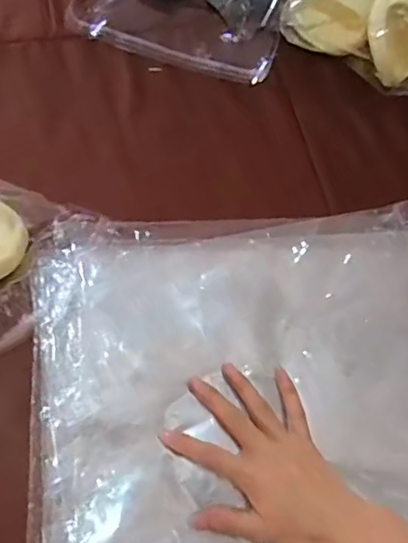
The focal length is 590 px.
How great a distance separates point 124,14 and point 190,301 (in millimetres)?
353

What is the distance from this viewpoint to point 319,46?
673 mm

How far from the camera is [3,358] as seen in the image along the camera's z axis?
57.5 centimetres

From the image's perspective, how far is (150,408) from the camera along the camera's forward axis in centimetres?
53.8

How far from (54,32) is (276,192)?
12.40 inches

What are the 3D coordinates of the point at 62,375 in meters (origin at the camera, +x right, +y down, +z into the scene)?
(-0.126, 0.092, 0.526)

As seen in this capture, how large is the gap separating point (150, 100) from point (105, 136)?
67mm

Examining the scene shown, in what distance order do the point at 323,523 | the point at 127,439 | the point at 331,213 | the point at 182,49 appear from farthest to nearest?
the point at 182,49 > the point at 331,213 > the point at 127,439 > the point at 323,523

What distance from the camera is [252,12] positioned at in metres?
0.679

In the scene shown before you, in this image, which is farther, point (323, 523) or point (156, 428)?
point (156, 428)

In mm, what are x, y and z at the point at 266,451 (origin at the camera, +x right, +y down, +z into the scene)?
(52, 153, 517)

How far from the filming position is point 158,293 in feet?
1.851

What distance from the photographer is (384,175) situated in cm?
66.0

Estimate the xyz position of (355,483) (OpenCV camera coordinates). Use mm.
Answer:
(133, 188, 547)

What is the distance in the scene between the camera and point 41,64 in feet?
2.107

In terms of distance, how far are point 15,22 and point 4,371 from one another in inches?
15.82

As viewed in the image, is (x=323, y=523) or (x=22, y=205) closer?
(x=323, y=523)

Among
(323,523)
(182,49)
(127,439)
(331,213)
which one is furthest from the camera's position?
(182,49)

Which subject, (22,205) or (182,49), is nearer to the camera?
(22,205)

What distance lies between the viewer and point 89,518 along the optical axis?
493mm

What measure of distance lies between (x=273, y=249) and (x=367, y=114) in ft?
0.702

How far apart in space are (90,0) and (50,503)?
1.778ft

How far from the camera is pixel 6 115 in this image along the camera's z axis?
1.998ft
